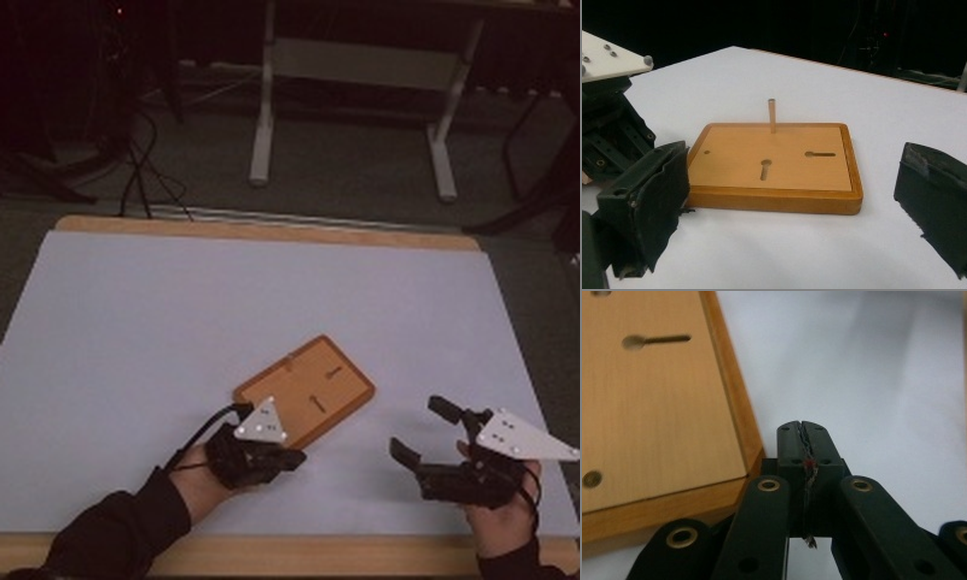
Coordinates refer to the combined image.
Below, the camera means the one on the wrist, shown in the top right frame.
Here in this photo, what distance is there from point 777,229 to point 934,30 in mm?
2012

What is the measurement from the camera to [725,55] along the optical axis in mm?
651

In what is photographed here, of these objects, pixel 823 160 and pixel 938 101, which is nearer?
pixel 823 160

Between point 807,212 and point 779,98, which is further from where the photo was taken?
point 779,98

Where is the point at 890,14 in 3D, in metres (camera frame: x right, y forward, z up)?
(0.869, 1.977, 0.971)

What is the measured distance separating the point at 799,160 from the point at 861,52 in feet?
5.828

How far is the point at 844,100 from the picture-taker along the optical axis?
16.10 inches

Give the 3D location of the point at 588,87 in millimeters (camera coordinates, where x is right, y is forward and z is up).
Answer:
(-136, 185, 42)

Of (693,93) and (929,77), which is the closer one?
(693,93)

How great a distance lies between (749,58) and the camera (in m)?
0.621

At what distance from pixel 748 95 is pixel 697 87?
0.373 ft

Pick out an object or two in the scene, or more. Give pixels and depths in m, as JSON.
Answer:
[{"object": "thin wooden peg", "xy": [771, 114], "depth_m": 0.303}, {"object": "board", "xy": [776, 159], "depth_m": 0.262}]

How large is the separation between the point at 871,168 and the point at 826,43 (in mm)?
1531

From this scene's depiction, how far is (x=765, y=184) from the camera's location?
23.2 centimetres

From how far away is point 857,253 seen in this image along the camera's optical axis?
0.198 metres

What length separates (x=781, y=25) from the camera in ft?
5.355

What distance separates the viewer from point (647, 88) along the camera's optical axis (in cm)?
49.6

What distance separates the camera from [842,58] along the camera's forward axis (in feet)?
5.368
